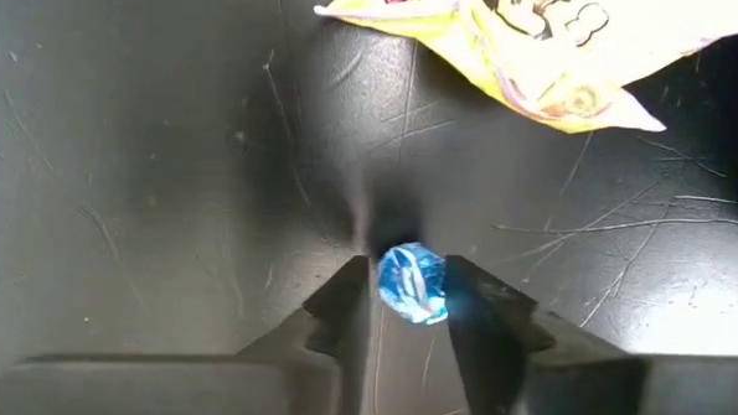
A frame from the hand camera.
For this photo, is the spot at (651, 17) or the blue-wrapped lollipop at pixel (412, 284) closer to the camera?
The spot at (651, 17)

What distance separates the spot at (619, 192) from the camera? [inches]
5.0 inches

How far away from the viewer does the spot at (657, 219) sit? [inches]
5.3 inches

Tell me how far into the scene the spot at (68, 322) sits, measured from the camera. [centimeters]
10.8 centimeters

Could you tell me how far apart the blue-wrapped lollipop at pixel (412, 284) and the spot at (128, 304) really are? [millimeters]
78 millimeters

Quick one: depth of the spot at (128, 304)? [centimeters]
10.9 centimeters

